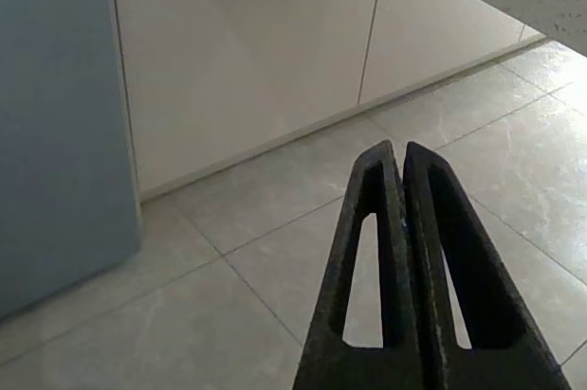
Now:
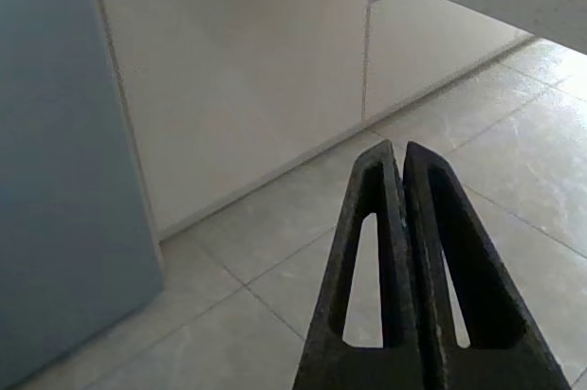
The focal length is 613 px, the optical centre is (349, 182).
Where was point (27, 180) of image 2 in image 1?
[14, 124]
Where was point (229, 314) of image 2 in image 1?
[203, 283]
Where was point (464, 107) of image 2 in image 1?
[459, 103]
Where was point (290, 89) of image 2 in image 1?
[290, 64]
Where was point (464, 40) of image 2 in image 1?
[468, 36]
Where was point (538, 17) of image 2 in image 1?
[558, 22]
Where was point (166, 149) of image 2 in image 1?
[158, 109]
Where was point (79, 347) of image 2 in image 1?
[48, 299]
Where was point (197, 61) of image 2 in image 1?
[200, 24]
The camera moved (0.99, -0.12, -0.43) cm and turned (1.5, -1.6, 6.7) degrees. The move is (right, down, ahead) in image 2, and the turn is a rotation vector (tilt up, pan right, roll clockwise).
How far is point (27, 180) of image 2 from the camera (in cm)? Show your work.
In image 1: (14, 124)
Lens distortion: small
Without the rotation = (14, 124) rotated by (-1.5, 1.6, -6.7) degrees = (33, 179)
Parallax in x = 33 − 27 = 6 px, too small to triangulate
Estimated depth ≈ 84.6 cm
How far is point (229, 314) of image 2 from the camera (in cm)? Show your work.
In image 1: (203, 283)
Lens distortion: small
Without the rotation = (203, 283) rotated by (-1.5, 1.6, -6.7) degrees = (234, 314)
Parallax in x = 234 − 229 = 5 px, too small to triangulate
Estimated depth ≈ 114.3 cm
